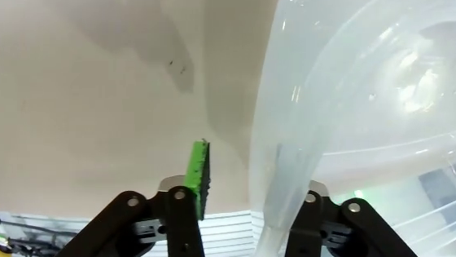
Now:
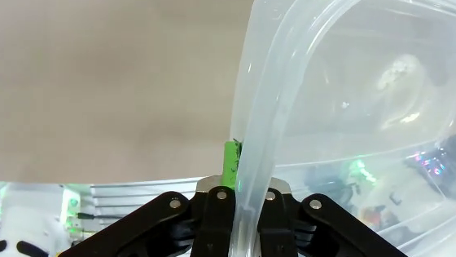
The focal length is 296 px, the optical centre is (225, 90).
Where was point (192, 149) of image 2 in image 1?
out of view
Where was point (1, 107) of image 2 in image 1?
out of view
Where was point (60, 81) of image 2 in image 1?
out of view
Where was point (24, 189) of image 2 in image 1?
out of view
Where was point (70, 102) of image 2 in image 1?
out of view
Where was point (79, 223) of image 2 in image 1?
out of view
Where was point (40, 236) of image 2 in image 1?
out of view
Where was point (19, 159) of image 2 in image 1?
out of view
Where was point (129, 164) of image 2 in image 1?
out of view
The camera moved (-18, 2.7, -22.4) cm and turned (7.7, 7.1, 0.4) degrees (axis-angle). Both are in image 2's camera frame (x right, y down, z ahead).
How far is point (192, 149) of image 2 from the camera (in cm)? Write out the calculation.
In image 1: out of view, so can't triangulate
Depth ≈ 38.0 cm
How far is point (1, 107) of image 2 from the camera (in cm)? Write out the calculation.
In image 1: out of view, so can't triangulate
Depth ≈ 28.2 cm
